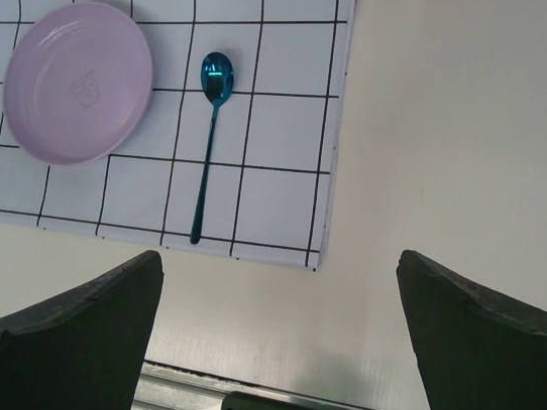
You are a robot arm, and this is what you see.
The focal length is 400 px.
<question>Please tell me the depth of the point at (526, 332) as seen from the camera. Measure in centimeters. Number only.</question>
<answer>7.3</answer>
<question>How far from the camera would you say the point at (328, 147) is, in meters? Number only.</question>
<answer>0.411</answer>
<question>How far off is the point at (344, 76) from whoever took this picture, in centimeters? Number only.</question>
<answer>41.6</answer>
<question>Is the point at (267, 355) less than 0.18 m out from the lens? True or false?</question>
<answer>false</answer>
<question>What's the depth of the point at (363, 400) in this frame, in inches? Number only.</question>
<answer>14.8</answer>
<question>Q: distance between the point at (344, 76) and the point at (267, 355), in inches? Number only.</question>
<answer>11.9</answer>
